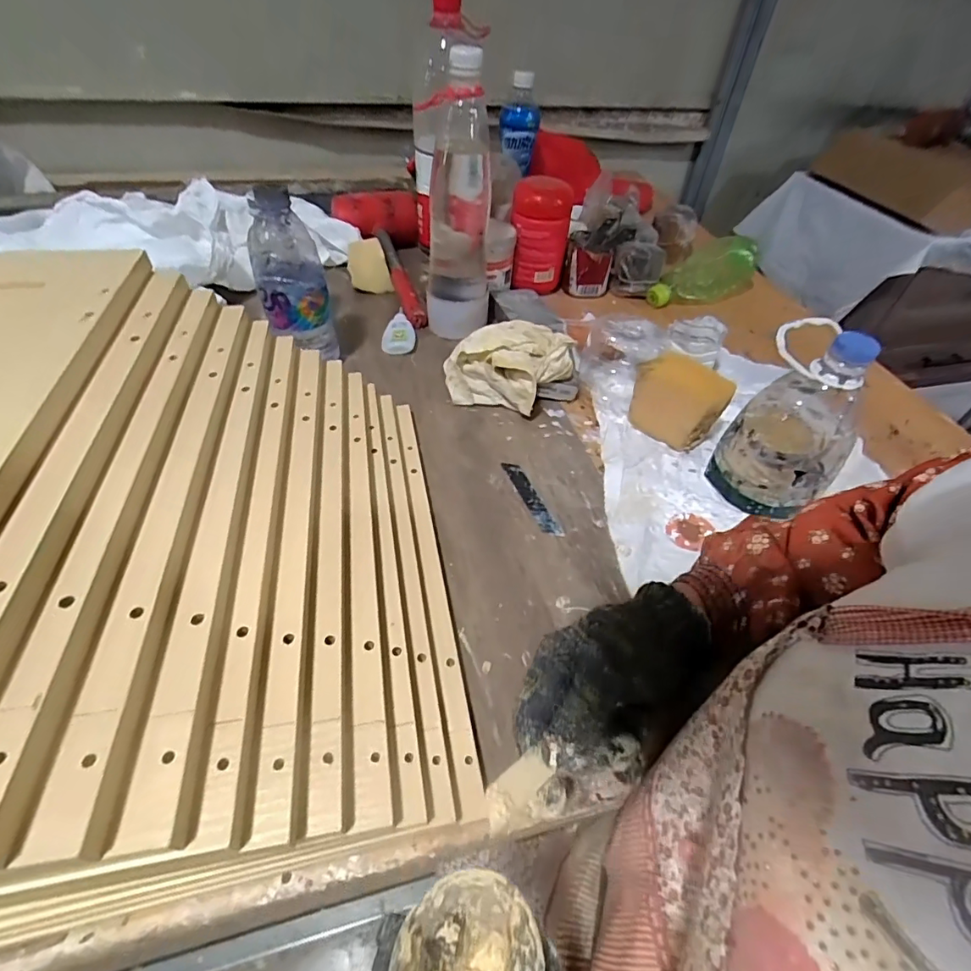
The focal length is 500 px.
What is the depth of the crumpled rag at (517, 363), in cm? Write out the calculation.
Edges: (443, 368), (575, 368)
Actual size ≈ 15.0 cm
Apparent size = 575 − 443 = 132 px
Distance = focal length × actual size / apparent size = 500 × 15.0 / 132 = 56.8 cm
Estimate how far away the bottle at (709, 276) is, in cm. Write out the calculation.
Edges: (647, 294), (757, 255)
Actual size ≈ 18.0 cm
Apparent size = √((757 − 647)² + (294 − 255)²) = 117 px
Distance = focal length × actual size / apparent size = 500 × 18.0 / 117 = 76.9 cm
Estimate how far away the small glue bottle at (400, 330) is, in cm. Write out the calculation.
Edges: (400, 311), (399, 355)
Actual size ≈ 5.8 cm
Apparent size = √((400 − 399)² + (355 − 311)²) = 44 px
Distance = focal length × actual size / apparent size = 500 × 5.8 / 44 = 65.9 cm
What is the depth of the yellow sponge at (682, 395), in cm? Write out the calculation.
Edges: (637, 371), (720, 416)
Actual size ≈ 9.9 cm
Apparent size = √((720 − 637)² + (416 − 371)²) = 94 px
Distance = focal length × actual size / apparent size = 500 × 9.9 / 94 = 52.7 cm
